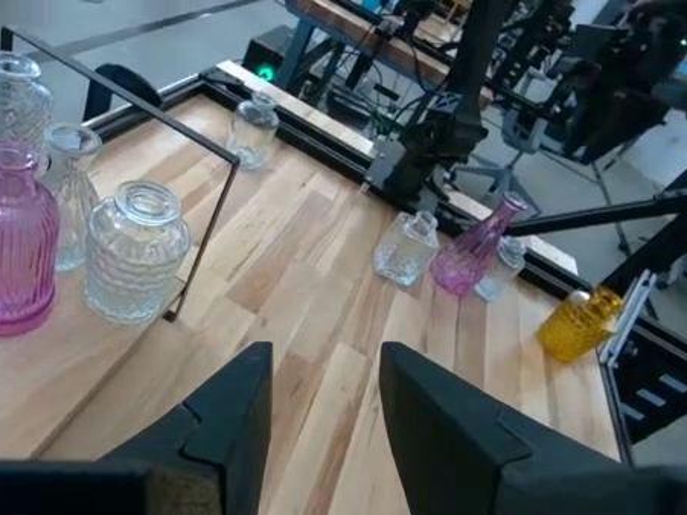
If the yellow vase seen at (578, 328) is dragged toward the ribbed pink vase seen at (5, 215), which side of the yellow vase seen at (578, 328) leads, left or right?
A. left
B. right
A. left
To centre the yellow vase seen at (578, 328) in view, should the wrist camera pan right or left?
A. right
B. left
A. right
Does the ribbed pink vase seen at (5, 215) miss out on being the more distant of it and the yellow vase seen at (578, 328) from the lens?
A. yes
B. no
A. yes
